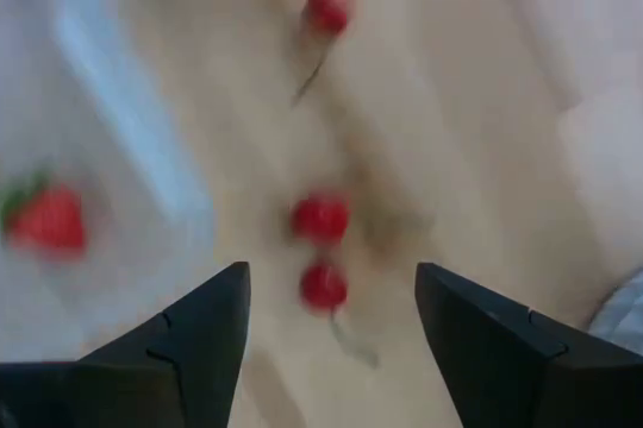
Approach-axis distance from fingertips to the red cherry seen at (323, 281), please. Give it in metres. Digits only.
0.066
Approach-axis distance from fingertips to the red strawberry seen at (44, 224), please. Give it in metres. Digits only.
0.064
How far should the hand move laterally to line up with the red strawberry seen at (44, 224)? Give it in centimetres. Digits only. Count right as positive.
-12.9
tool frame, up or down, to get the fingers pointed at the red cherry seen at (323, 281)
down
